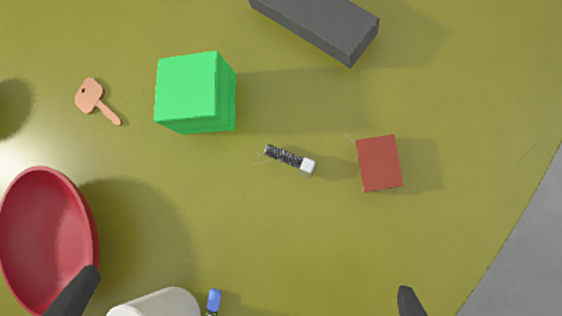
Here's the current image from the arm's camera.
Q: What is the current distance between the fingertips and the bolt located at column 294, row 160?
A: My estimate: 117 mm.
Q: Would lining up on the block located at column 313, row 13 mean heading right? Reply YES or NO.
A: YES.
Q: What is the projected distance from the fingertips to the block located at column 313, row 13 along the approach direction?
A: Approximately 164 mm.
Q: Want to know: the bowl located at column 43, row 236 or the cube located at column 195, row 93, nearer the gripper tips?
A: That's the cube.
